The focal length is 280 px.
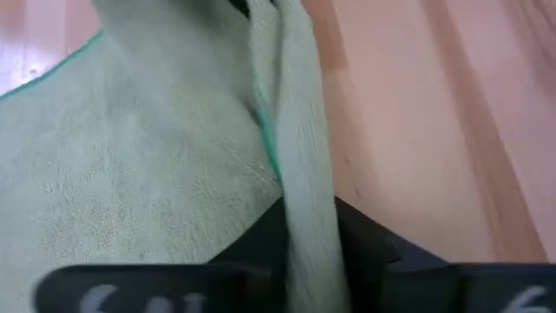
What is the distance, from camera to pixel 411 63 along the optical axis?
0.112 metres

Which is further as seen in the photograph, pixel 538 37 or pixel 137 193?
pixel 137 193

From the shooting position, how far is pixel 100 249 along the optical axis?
14.3cm

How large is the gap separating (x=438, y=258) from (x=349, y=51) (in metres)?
0.092

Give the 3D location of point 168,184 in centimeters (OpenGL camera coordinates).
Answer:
(-5.6, -1.2, -13.9)

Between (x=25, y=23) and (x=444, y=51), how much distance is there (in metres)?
0.277

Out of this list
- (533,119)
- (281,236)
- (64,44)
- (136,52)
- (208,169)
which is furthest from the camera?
(64,44)

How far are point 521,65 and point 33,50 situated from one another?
283 millimetres

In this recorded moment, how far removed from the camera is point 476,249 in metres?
0.094

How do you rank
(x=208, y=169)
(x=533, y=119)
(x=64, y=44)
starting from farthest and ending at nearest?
(x=64, y=44) > (x=208, y=169) > (x=533, y=119)

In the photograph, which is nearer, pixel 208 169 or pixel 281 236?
pixel 281 236

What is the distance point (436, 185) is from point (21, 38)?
0.285 metres

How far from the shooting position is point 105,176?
0.497 ft

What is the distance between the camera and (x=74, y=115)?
16.8 centimetres

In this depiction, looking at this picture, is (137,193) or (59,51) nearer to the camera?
(137,193)

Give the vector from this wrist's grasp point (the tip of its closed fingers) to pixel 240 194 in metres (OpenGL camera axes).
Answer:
(-0.028, 0.004, -0.016)

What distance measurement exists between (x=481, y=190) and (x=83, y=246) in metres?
0.183

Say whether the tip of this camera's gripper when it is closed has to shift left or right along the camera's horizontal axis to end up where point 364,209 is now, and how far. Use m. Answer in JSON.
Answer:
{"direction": "right", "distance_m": 0.022}

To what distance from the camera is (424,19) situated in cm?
11.4

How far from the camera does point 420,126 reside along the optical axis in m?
0.107

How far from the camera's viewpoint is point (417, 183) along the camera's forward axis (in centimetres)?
10.4

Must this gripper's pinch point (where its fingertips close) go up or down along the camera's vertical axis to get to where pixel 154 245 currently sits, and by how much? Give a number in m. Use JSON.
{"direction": "down", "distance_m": 0.022}

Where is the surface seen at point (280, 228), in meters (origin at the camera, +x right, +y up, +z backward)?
(0.000, -0.019, -0.077)

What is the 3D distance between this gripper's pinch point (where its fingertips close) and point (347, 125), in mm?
38

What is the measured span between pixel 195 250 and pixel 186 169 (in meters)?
0.038

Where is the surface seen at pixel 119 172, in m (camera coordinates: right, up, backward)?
(-0.086, -0.007, -0.150)

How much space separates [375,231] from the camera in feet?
0.241
